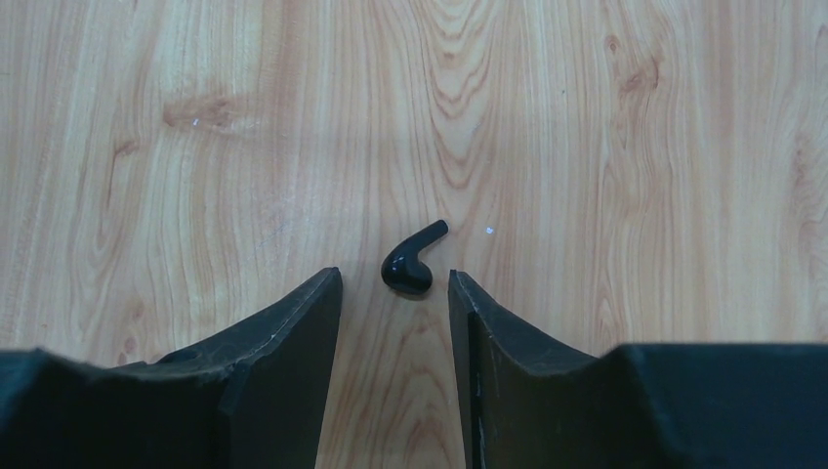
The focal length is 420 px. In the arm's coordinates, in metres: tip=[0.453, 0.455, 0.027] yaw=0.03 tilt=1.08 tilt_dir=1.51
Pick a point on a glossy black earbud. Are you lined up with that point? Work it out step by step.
Glossy black earbud: pixel (406, 274)
Going straight down, the gripper lands at: (391, 283)
Gap right in the picture ≈ 0.005 m
Gap up in the picture ≈ 0.003 m
Picture right, in the arm's axes = (cos(yaw), sin(yaw)) = (cos(0.03), sin(0.03)) = (1.000, 0.030)
Picture up, in the arm's axes = (-sin(yaw), cos(yaw)) = (-0.030, 1.000)
Move = gap right · picture right + gap up · picture up = 0.005 · (1.000, 0.030) + 0.003 · (-0.030, 1.000) = (0.005, 0.003) m
Goal = tip + move = (0.453, 0.455) + (0.005, 0.003) = (0.458, 0.458) m
Length of the move = √(0.005² + 0.003²) = 0.006 m
Lined up (within 0.02 m)? 0.006 < 0.02, so yes
